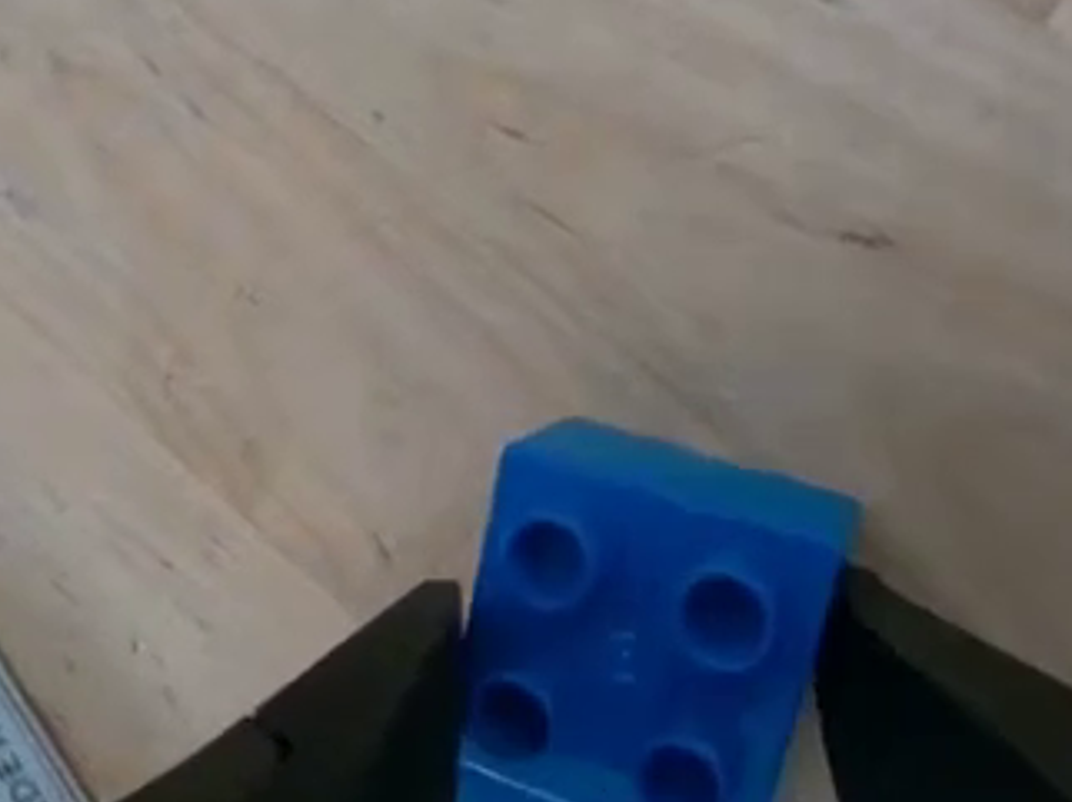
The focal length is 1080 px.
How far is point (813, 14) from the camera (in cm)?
9.2
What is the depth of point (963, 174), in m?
0.091
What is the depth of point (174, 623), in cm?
12.1
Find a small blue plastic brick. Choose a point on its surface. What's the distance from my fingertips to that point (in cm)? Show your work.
Where the fingertips would meet: at (634, 618), depth ≈ 10.9 cm
Small blue plastic brick: at (664, 550), depth ≈ 9.1 cm
Forward = object depth - fingertip depth = 9.1 - 10.9 = -1.8 cm
Right of the fingertips ≈ 0.1 cm
Down from the fingertips ≈ -0.9 cm
Distance = sqrt(forward^2 + right^2 + down^2) = sqrt((-1.8)^2 + 0.1^2 + (-0.9)^2) = 2.0 cm
